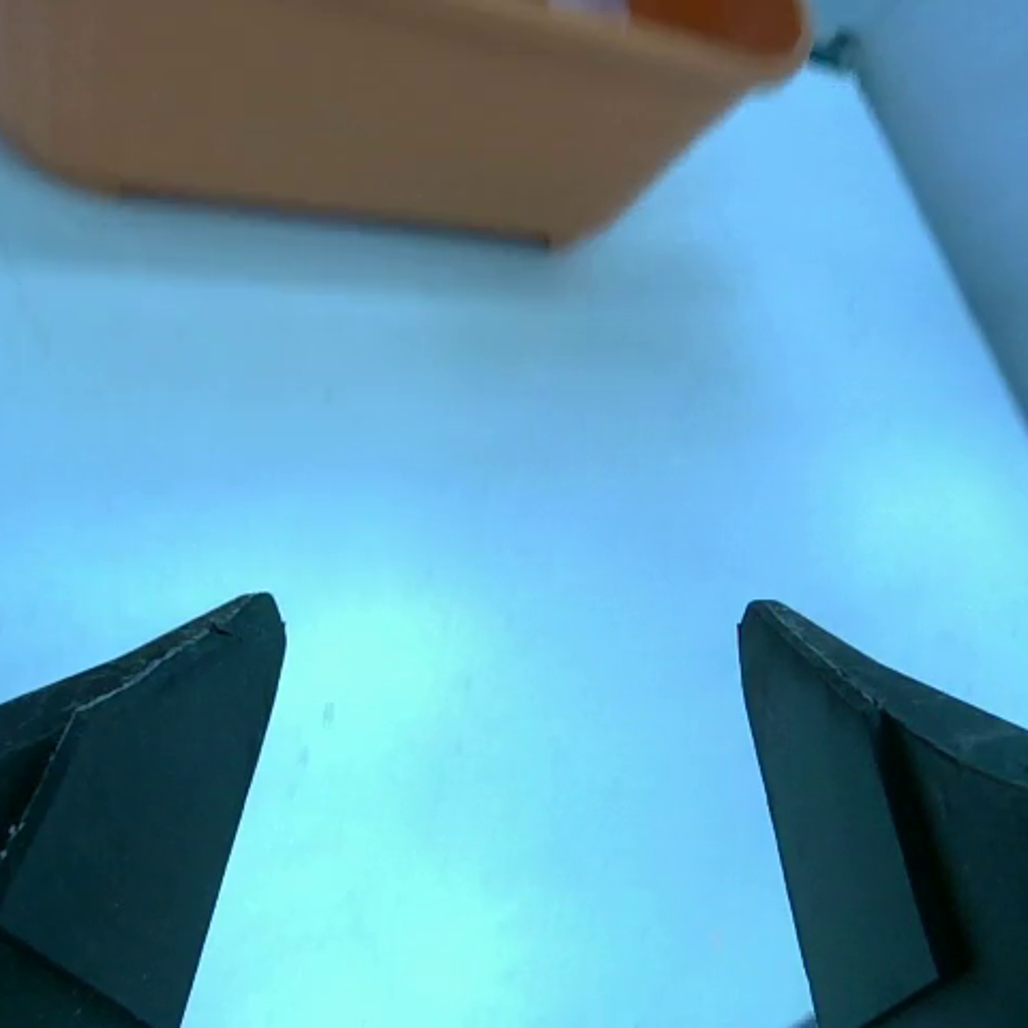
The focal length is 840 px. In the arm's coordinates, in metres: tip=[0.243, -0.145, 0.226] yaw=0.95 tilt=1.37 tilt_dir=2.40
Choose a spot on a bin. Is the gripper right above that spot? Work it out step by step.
Bin: pixel (493, 116)
Where the gripper would land: (245, 779)
Error right in the picture: about 0.044 m
Error up in the picture: about 0.279 m
Picture right, in the arm's axes = (cos(yaw), sin(yaw)) = (cos(0.95), sin(0.95)) = (0.582, 0.813)
Picture up, in the arm's axes = (-sin(yaw), cos(yaw)) = (-0.813, 0.582)
Move = error right * picture right + error up * picture up = 0.044 * (0.582, 0.813) + 0.279 * (-0.813, 0.582) = (-0.201, 0.198) m
Target = tip + move = (0.243, -0.145) + (-0.201, 0.198) = (0.042, 0.053) m
Length of the move = sqrt((-0.201)^2 + 0.198^2) = 0.282 m
Lined up (within 0.02 m)? 0.282 >= 0.02, so no
